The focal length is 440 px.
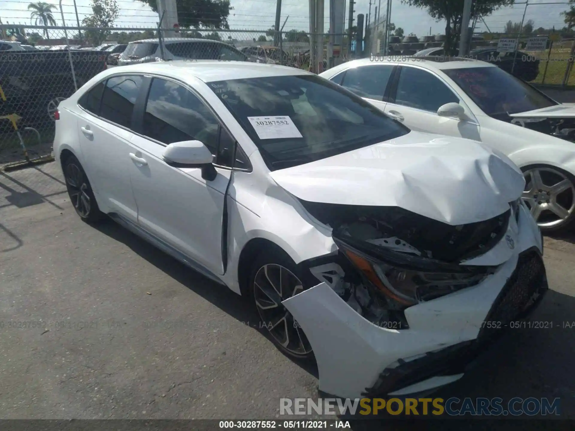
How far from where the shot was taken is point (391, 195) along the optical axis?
2240 millimetres

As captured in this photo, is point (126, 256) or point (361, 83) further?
point (361, 83)

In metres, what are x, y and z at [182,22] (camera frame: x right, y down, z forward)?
(-5.81, -10.68, 24.36)

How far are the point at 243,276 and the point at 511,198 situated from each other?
1.63 m

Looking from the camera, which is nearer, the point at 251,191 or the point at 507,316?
the point at 507,316

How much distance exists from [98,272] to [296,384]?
2.22 m

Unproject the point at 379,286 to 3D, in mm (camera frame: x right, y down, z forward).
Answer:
(445, 342, 2119)

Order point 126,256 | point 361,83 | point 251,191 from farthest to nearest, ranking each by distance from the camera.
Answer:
point 361,83 > point 126,256 > point 251,191

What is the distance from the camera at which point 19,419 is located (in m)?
2.42

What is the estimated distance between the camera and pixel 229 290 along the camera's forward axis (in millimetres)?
3504

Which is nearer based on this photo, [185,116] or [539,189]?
[185,116]

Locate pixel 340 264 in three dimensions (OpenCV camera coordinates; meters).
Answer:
(0.26, 0.25, 2.20)

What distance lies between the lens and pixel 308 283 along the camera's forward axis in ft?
7.51

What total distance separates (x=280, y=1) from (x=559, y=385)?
11658 mm

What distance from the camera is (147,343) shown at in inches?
117

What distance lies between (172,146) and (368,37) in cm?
1267

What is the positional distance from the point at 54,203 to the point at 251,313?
12.1ft

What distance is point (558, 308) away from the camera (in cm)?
315

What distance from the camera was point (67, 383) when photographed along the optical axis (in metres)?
2.66

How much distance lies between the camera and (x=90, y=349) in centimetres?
294

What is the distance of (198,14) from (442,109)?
87.3 ft

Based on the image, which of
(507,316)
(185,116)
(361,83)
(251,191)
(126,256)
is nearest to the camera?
(507,316)

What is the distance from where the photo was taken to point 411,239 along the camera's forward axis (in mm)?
2309
